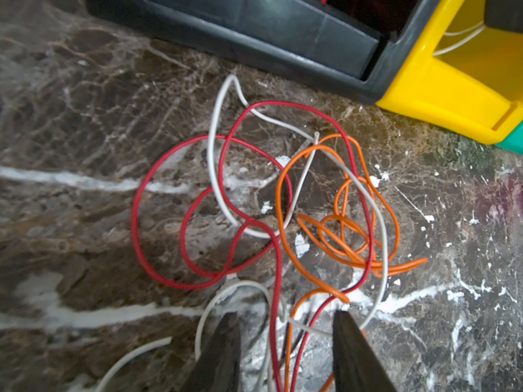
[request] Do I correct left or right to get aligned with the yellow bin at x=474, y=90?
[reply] Right
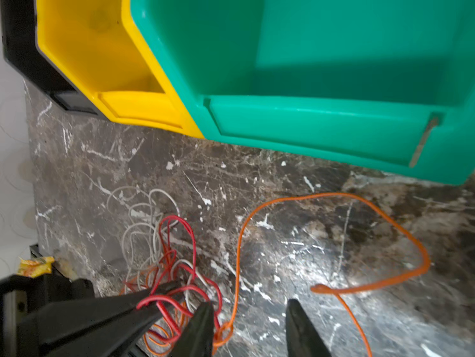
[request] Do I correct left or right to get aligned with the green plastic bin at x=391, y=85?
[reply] Right
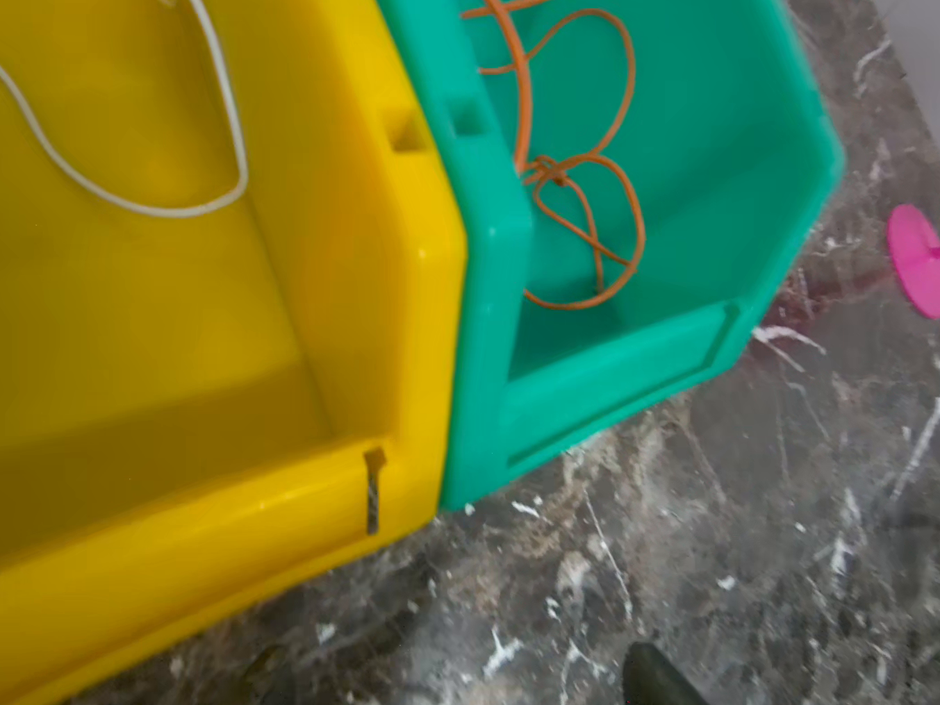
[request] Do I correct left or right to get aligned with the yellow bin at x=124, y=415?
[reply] Left
